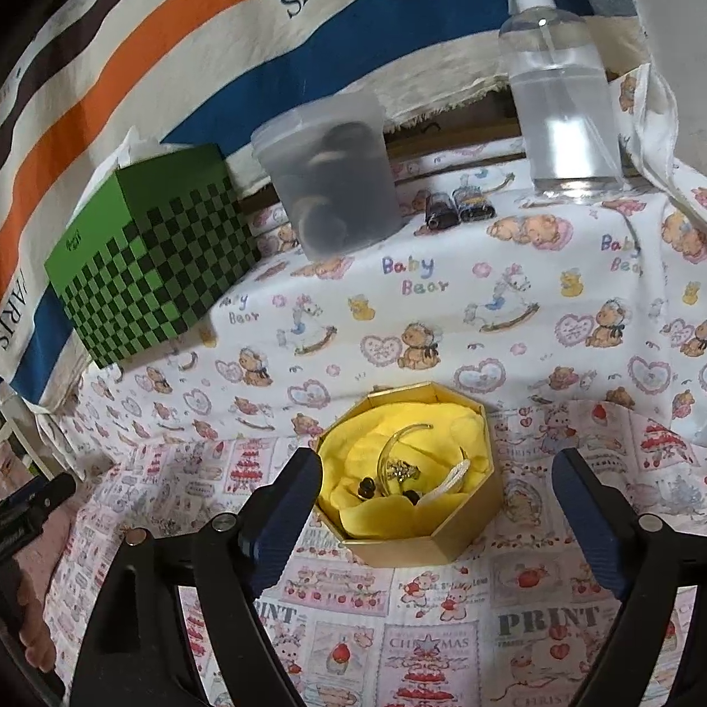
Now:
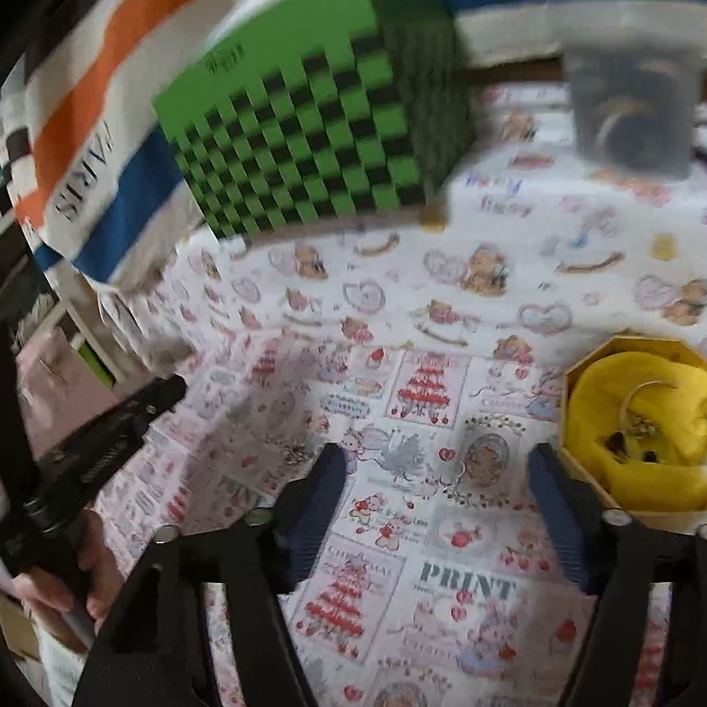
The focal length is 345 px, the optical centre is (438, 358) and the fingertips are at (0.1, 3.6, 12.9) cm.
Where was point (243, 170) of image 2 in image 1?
[99, 319]
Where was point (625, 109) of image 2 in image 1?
[307, 207]
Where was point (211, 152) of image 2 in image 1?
[81, 307]
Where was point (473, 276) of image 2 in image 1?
[247, 372]
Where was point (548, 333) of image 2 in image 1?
[320, 406]
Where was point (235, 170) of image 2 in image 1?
[95, 319]
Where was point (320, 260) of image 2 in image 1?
[163, 378]
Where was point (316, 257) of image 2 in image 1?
[160, 376]
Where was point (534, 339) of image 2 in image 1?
[314, 413]
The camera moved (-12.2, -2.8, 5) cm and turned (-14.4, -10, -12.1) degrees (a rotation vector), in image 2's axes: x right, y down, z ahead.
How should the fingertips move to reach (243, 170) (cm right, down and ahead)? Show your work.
Same point in image 1: (99, 319)
Lens distortion: too large to triangulate
Depth ≈ 16.0 cm
Right of the camera ≈ -11.7 cm
Down from the camera ≈ -11.3 cm
From the fingertips = (right, down, depth) - fingertips = (-11.7, -11.3, 16.0) - (0.1, 3.6, 12.9) = (-11.8, -14.9, 3.1) cm
Would the fingertips close on that exact spot? no
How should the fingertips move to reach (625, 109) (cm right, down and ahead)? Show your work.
Same point in image 1: (307, 207)
Lens distortion: too large to triangulate
Depth ≈ 12.4 cm
Right of the camera ≈ 9.8 cm
Down from the camera ≈ -13.0 cm
From the fingertips = (right, down, depth) - fingertips = (9.8, -13.0, 12.4) - (0.1, 3.6, 12.9) = (9.7, -16.6, -0.5) cm
Would the fingertips close on that exact spot? no
